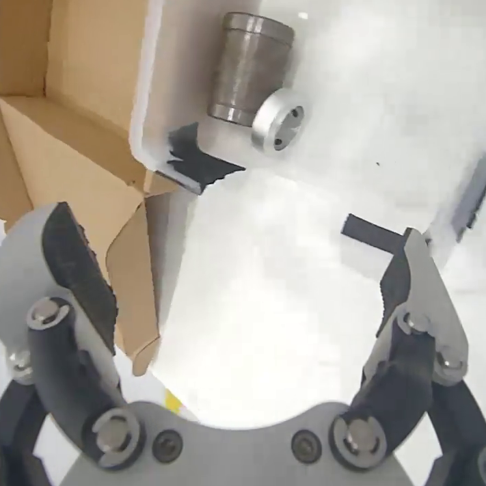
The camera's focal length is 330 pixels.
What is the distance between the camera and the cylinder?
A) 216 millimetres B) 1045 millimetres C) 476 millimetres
A
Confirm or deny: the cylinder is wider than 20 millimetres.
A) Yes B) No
A
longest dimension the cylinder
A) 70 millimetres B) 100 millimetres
A
